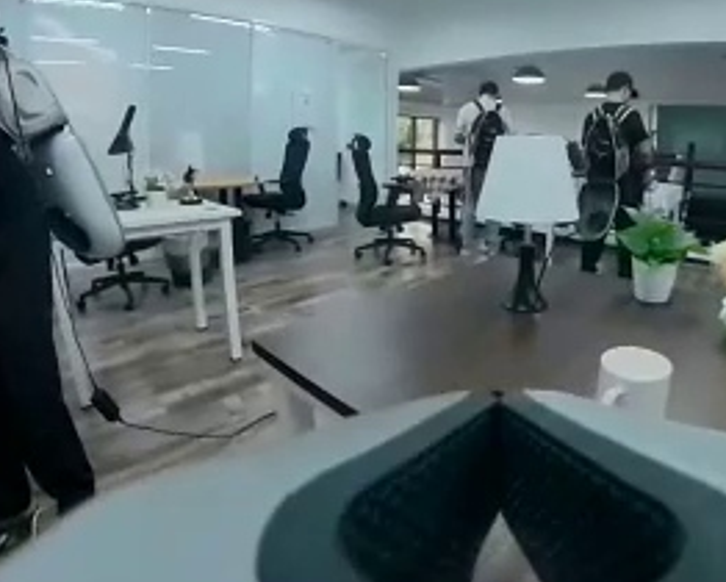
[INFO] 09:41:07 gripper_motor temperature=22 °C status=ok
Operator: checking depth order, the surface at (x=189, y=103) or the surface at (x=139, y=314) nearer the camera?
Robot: The surface at (x=139, y=314)
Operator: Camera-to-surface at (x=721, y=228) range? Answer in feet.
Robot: 10.3 ft
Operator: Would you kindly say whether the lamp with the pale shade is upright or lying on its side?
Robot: It is upright.
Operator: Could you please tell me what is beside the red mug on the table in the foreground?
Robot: The mug on that table is actually white, not red, and a potted plant stands near it.
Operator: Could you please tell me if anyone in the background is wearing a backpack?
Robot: Yes, people in the background are wearing backpacks.
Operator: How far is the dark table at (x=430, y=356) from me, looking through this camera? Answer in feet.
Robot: 2.3 ft
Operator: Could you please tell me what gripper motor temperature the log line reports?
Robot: The log line reports a gripper motor temperature of 22 °C.
